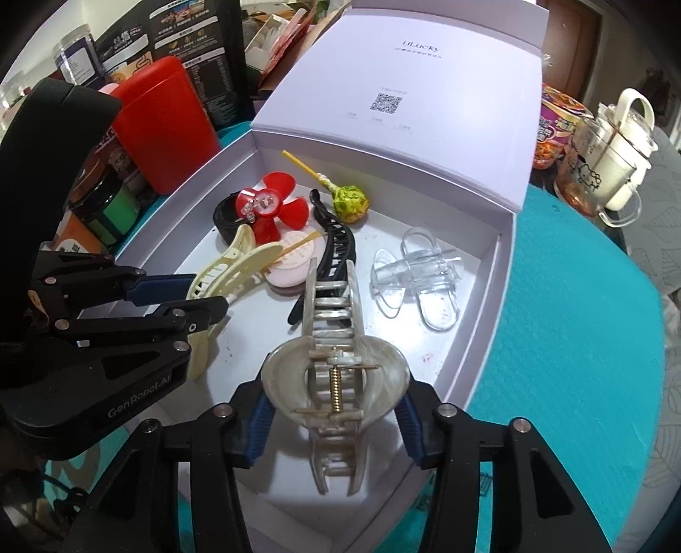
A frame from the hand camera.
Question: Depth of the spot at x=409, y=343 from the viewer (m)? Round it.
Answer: 0.15 m.

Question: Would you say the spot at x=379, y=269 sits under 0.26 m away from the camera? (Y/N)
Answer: Y.

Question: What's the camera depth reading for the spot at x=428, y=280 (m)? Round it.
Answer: 0.17 m.

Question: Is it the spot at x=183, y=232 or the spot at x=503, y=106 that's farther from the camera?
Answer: The spot at x=183, y=232.

